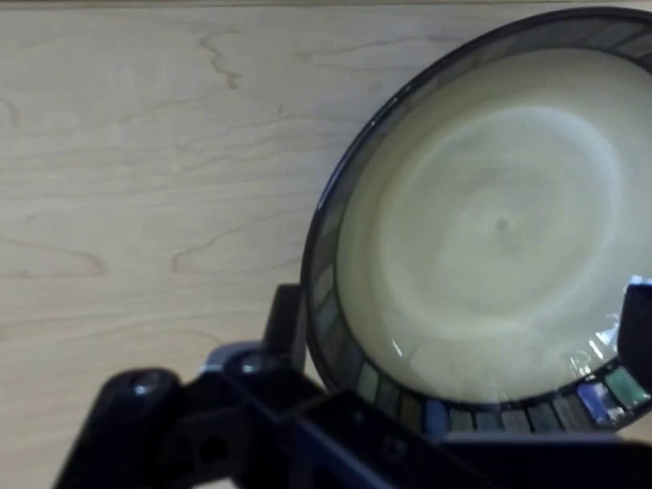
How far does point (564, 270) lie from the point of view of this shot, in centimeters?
29
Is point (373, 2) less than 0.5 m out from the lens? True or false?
True.
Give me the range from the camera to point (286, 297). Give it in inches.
6
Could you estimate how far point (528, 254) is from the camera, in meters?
0.29
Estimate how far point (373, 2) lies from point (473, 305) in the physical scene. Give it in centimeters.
15
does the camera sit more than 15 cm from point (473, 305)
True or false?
True.
